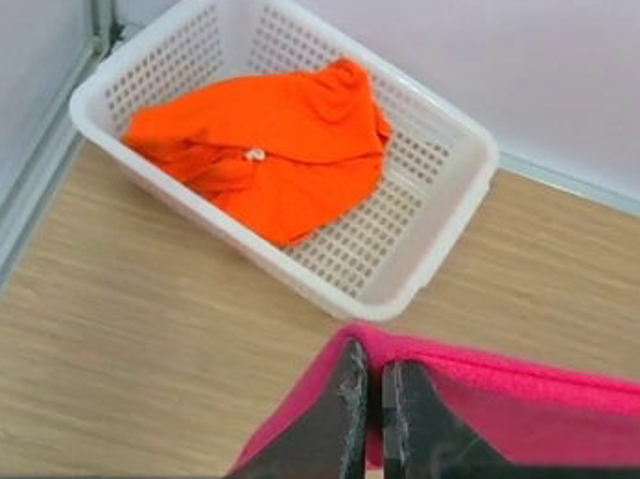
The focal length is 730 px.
> Check whether the width of the basket is under 24 centimetres. (yes/no)
no
